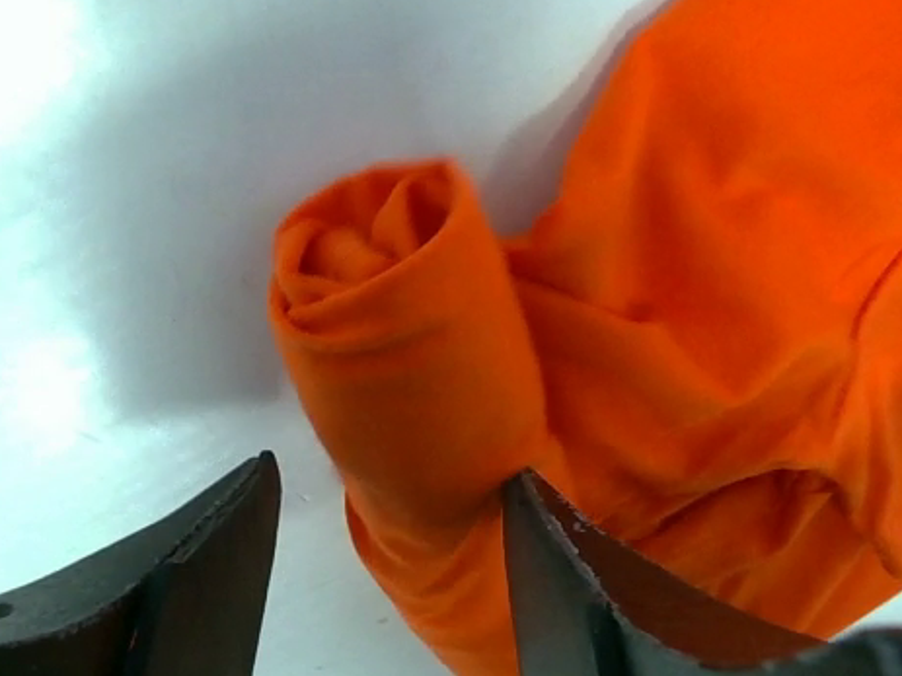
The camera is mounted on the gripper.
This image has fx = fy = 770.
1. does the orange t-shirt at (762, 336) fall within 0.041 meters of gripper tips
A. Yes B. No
B
